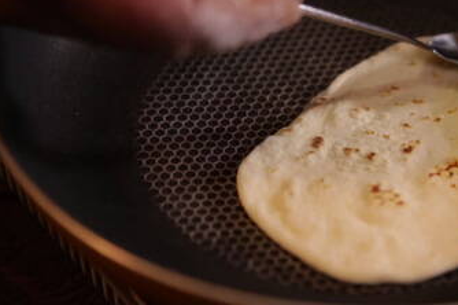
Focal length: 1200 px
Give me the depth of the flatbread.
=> 45.2 cm
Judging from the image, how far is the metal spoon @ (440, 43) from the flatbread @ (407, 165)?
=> 7.1 cm
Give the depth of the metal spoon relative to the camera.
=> 50.2 cm
